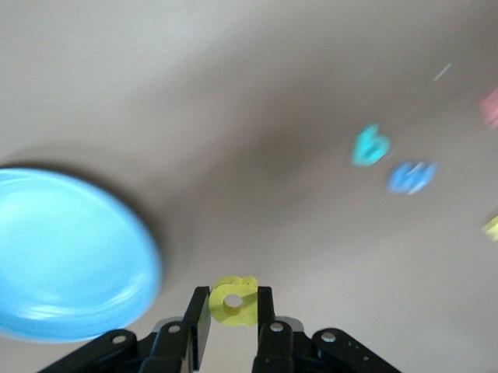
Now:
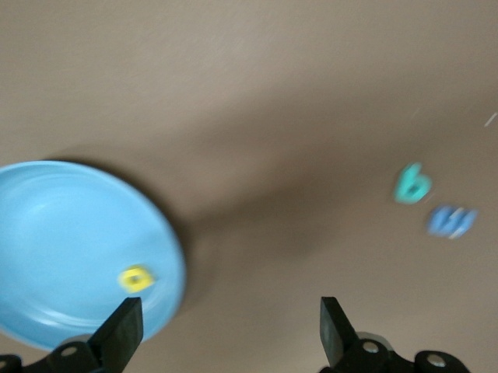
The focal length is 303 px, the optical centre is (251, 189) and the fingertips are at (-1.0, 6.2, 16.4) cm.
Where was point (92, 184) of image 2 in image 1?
[47, 186]
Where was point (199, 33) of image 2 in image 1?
[127, 15]
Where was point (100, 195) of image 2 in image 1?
[58, 195]
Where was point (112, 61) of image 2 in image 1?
[41, 54]
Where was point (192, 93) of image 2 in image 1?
[132, 80]
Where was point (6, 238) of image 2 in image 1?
out of view
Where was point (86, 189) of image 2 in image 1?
[43, 191]
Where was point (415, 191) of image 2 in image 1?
[372, 152]
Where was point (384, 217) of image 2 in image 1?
[344, 181]
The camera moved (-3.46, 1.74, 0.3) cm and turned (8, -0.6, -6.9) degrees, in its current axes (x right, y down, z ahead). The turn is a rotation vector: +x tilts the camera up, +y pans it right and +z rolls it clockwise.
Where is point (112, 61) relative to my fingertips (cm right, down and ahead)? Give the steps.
Same point in image 1: (41, 54)
Lens distortion: small
Without the rotation = (41, 54) rotated by (-8, 0.6, 6.9) degrees = (71, 81)
Parallax in x = 71 - 112 = -41 px
Pixels from centre = 71 - 251 = -180 px
Depth = (focal length * move right - pixels from centre * move ahead) / parallax = (303 * (-3.46) - (-180) * 0.3) / (-41) = (-1048.38 - (-54)) / (-41) = -994.38 / (-41) = 24.3 cm
Right of the camera: about -11.3 cm
Down from the camera: about -10.5 cm
From the fingertips = (right, down, depth) - fingertips = (-11.3, -10.5, 24.3) - (-1.0, 6.2, 16.4) = (-10.3, -16.7, 7.9) cm
Between the fingers? no
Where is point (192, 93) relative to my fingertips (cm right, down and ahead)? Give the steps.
Same point in image 1: (132, 80)
Lens distortion: small
Without the rotation = (132, 80) rotated by (-8, 0.6, 6.9) degrees = (151, 114)
Parallax in x = 151 - 192 = -41 px
Pixels from centre = 151 - 251 = -100 px
Depth = (focal length * move right - pixels from centre * move ahead) / parallax = (303 * (-3.46) - (-100) * 0.3) / (-41) = (-1048.38 - (-30)) / (-41) = -1018.38 / (-41) = 24.8 cm
Right of the camera = (x - centre x) * depth / focal length = (192 - 251) * 24.8 / 303 = -4.8 cm
Down from the camera = (y - centre y) * depth / focal length = (93 - 189) * 24.8 / 303 = -7.9 cm
From the fingertips = (right, down, depth) - fingertips = (-4.8, -7.9, 24.8) - (-1.0, 6.2, 16.4) = (-3.8, -14.1, 8.4) cm
Between the fingers? no
